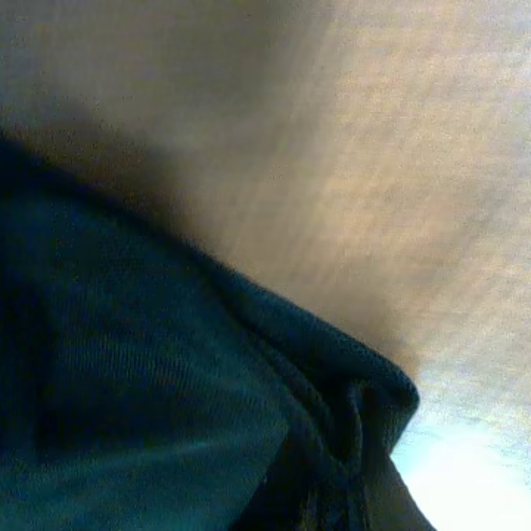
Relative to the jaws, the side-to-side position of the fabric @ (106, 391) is 2 inches left.
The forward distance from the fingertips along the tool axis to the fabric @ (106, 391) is 1 inch.
